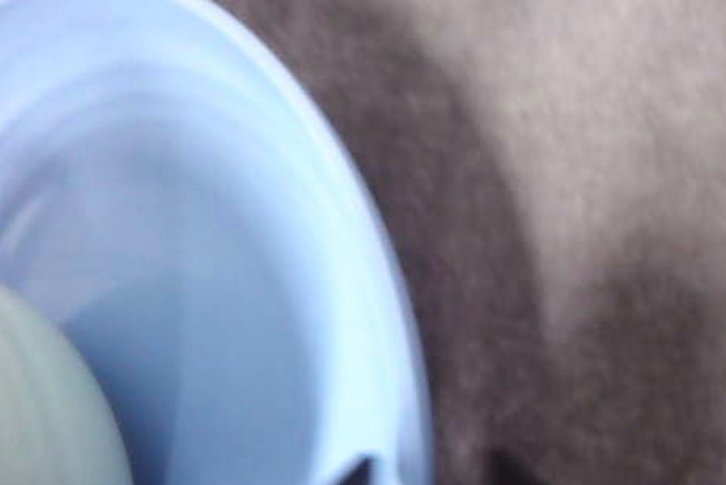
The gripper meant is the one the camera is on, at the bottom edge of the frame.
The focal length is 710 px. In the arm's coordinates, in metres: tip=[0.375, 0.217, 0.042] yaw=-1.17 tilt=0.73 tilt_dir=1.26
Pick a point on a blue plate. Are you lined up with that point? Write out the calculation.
Blue plate: at (118, 155)
Where the gripper would land if lowered straight down: (434, 475)
Error right in the picture ≈ -0.086 m
Error up in the picture ≈ 0.067 m
Picture right, in the arm's axes = (cos(yaw), sin(yaw)) = (cos(-1.17), sin(-1.17)) = (0.390, -0.921)
Picture up, in the arm's axes = (-sin(yaw), cos(yaw)) = (0.921, 0.390)
Move = error right × picture right + error up × picture up = -0.086 × (0.390, -0.921) + 0.067 × (0.921, 0.390) = (0.028, 0.105) m
Goal = tip + move = (0.375, 0.217) + (0.028, 0.105) = (0.403, 0.322) m
Length of the move = √(0.028² + 0.105²) = 0.109 m
Lined up (within 0.02 m)? 0.109 ≥ 0.02, so no
